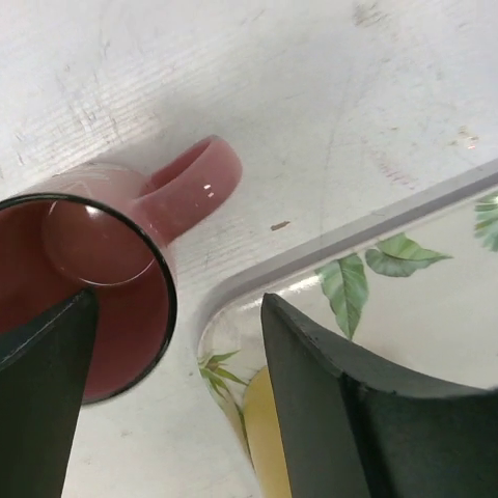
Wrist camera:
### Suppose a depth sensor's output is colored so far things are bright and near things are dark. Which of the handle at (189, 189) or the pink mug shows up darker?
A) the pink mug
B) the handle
B

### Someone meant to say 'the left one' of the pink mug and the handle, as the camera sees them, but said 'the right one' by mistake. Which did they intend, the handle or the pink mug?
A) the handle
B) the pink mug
B

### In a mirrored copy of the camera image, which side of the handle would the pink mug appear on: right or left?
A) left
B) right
B

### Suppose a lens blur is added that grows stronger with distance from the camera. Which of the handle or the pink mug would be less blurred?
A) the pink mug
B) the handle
B

